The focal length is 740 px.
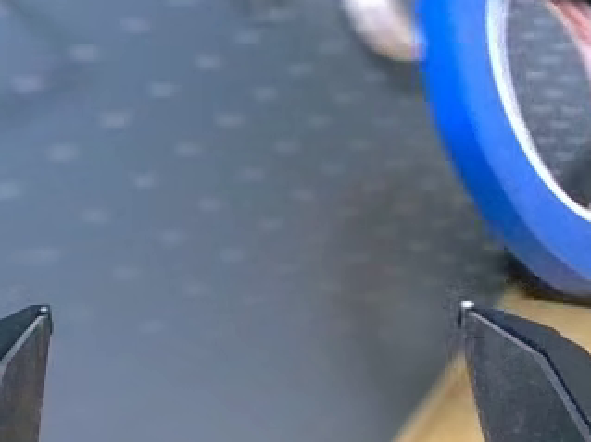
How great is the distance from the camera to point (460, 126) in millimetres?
254

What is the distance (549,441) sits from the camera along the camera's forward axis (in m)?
0.098

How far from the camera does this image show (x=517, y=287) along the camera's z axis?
0.520 m

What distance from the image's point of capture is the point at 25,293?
0.746ft

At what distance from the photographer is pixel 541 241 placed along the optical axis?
0.864 feet

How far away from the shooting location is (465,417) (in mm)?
414

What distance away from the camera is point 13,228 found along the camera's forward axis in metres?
0.226

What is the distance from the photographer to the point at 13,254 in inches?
8.86
